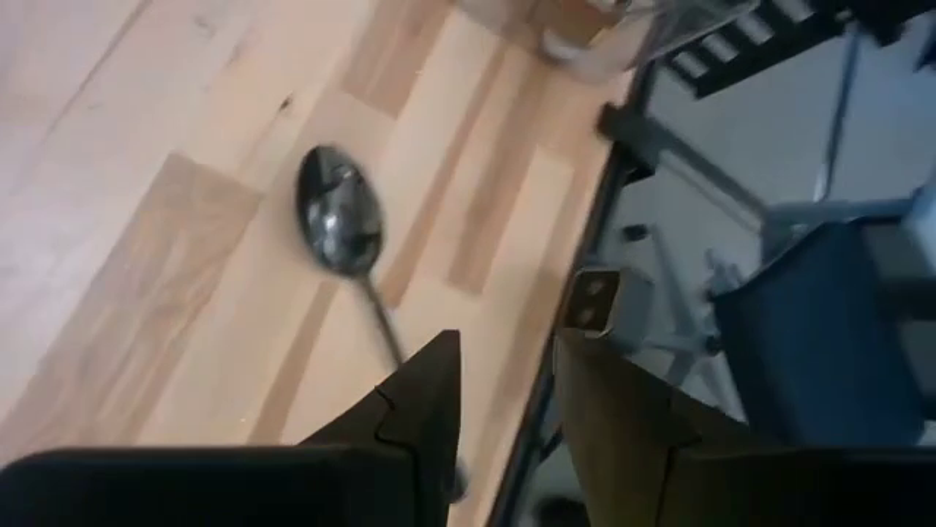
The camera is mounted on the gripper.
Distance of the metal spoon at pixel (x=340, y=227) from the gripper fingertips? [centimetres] ~16cm
